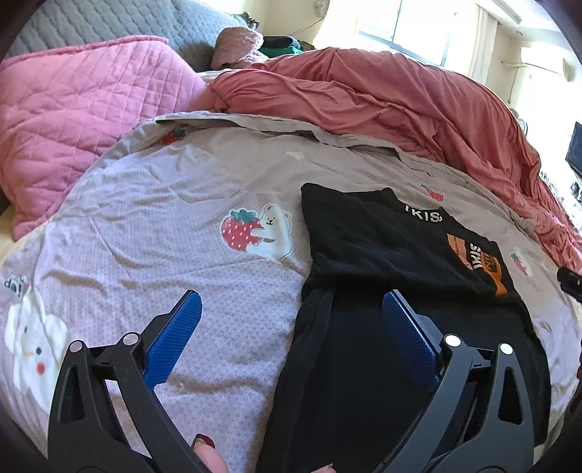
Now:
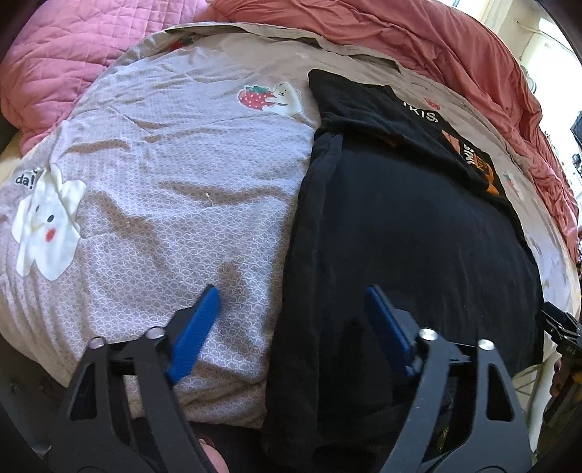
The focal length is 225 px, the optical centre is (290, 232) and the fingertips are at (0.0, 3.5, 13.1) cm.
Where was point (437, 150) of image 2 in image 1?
[442, 278]
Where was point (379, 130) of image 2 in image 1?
[375, 276]
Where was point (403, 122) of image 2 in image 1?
[404, 249]
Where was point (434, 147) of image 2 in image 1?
[439, 275]
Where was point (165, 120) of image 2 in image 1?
[142, 258]
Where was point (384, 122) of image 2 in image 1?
[381, 259]
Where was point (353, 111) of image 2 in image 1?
[347, 247]
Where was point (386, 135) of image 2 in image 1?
[383, 279]
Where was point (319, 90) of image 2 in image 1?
[311, 218]
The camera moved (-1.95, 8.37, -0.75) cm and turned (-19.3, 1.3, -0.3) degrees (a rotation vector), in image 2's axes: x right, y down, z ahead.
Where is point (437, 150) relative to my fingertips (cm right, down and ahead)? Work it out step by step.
Match in image 1: (442, 278)
Lens distortion: too large to triangulate
Depth ≈ 22.9 cm
Right of the camera ≈ 18.8 cm
Down from the camera ≈ -10.5 cm
Offset = (right, down, depth) - fingertips = (18.8, -10.5, 22.9) - (0.0, 3.5, 13.1) = (18.8, -14.0, 9.8) cm
If I closed now, would that point be between the fingertips? no
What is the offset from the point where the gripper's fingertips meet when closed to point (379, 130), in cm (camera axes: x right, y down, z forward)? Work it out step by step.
Match in image 1: (375, 276)
Lens distortion: too large to triangulate
Depth ≈ 21.1 cm
Right of the camera ≈ 9.6 cm
Down from the camera ≈ -11.1 cm
Offset = (right, down, depth) - fingertips = (9.6, -11.1, 21.1) - (0.0, 3.5, 13.1) = (9.6, -14.6, 8.0) cm
If I closed now, would that point be between the fingertips? no
